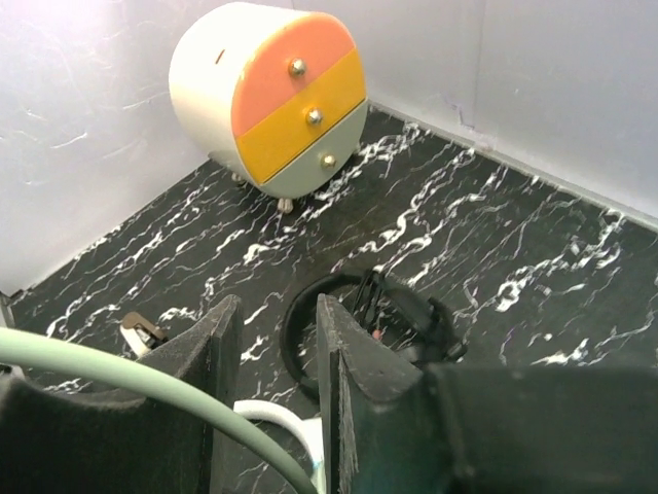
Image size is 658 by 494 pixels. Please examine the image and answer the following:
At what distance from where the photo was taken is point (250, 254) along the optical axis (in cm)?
65.8

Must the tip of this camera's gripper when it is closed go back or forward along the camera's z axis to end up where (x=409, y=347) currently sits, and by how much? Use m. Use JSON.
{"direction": "forward", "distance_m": 0.287}

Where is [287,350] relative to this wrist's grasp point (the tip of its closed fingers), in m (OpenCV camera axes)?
(-0.031, 0.101, 0.366)

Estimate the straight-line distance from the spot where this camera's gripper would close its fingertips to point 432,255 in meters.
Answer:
0.463

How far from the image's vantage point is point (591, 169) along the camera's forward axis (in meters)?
0.590

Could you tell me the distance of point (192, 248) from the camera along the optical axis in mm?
691

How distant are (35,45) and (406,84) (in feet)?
1.865

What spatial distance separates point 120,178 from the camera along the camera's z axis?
31.20 inches

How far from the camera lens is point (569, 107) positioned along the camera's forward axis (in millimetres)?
566

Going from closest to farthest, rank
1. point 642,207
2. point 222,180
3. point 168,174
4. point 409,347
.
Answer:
point 409,347
point 642,207
point 222,180
point 168,174

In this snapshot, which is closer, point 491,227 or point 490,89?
point 491,227

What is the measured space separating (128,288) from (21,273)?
0.249 metres

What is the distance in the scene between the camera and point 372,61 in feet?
2.574

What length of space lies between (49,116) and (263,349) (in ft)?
1.632

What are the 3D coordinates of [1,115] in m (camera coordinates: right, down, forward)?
(-0.483, -0.194, 0.623)

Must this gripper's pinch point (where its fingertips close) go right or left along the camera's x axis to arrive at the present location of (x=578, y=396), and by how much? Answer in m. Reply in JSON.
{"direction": "right", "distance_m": 0.036}

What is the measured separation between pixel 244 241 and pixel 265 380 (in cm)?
23.1

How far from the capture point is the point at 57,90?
0.655 m

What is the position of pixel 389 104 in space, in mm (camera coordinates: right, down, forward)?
(105, -252, 798)

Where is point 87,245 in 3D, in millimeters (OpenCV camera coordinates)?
(-424, -3, 756)

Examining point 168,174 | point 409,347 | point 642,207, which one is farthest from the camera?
point 168,174

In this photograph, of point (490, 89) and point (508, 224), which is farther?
point (490, 89)

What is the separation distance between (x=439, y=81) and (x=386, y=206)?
0.217 meters

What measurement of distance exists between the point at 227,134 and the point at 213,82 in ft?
0.211

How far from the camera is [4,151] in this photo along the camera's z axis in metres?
0.649

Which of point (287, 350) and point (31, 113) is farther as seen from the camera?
point (31, 113)

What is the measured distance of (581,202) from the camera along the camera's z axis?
0.588 meters
